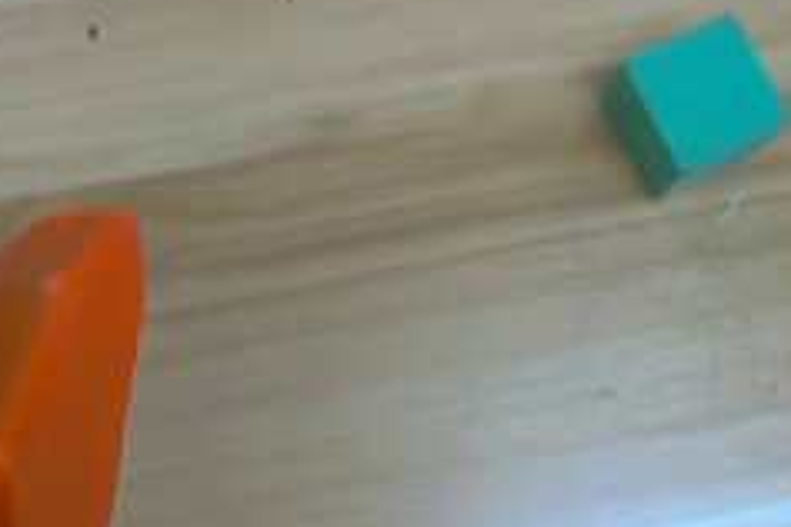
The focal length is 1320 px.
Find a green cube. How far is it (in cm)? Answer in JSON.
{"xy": [692, 105], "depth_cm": 40.3}
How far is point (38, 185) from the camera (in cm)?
42.3
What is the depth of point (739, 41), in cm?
41.0
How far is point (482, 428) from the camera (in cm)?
41.5
